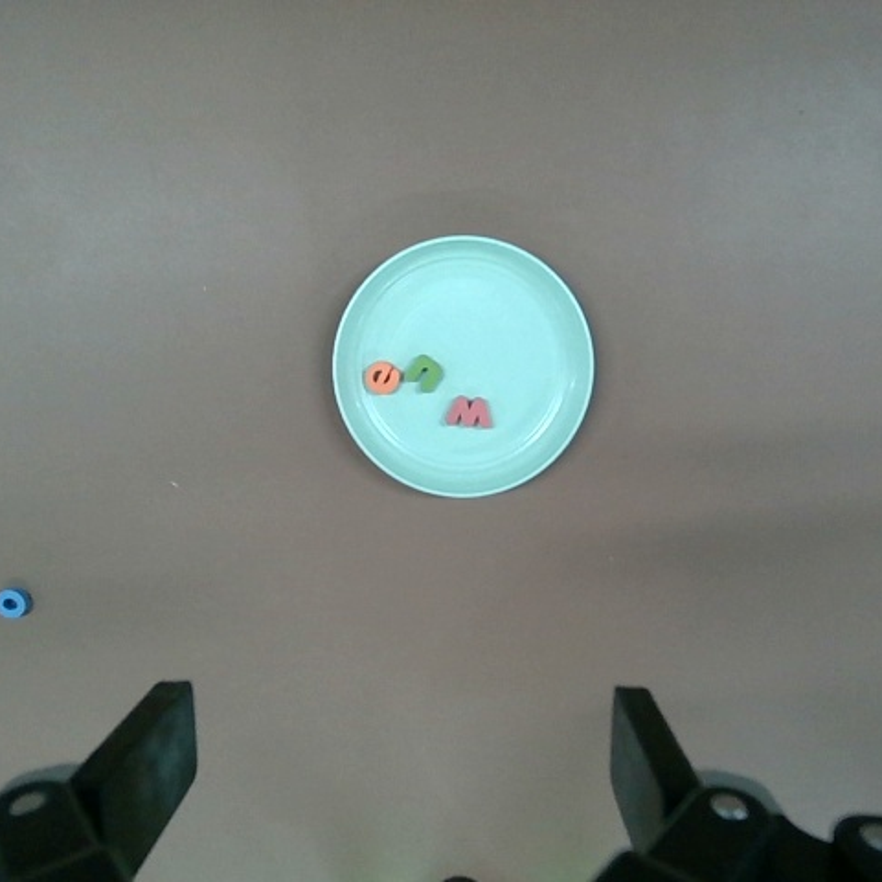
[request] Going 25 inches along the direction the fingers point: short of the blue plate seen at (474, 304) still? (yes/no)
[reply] No
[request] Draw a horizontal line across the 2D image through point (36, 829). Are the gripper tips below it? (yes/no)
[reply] No.
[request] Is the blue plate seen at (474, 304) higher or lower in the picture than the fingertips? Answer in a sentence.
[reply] The blue plate seen at (474, 304) is higher in the picture.
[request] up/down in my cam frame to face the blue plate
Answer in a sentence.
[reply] In this camera frame, the fingers aim at the blue plate once they move up.
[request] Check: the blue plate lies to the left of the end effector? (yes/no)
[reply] No
